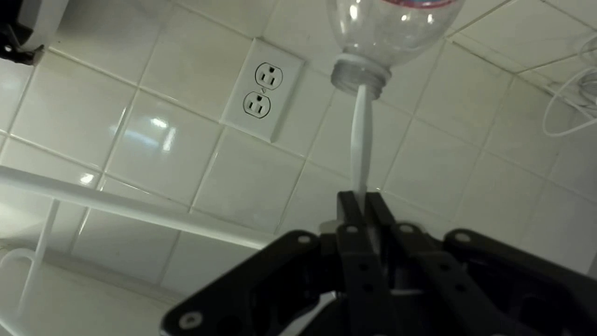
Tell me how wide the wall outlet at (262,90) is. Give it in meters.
0.070

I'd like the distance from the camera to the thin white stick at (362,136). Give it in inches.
6.7

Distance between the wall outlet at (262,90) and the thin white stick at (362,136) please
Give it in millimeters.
279

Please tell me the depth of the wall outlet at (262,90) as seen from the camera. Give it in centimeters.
42.5

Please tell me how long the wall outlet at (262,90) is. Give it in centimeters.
11.2

